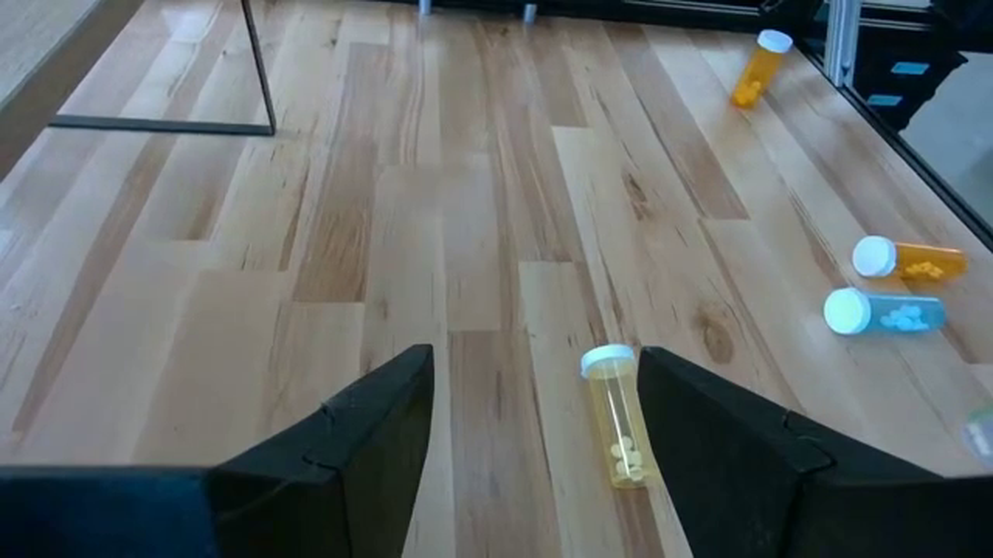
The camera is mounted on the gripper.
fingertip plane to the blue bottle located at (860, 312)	17 cm
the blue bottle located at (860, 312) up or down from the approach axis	Down
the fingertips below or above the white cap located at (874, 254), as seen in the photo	Below
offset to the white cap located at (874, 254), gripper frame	Right 23 cm / down 4 cm / forward 21 cm
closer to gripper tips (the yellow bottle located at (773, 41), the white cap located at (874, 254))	The white cap
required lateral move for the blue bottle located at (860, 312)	Right
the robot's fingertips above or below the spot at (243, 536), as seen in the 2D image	Above
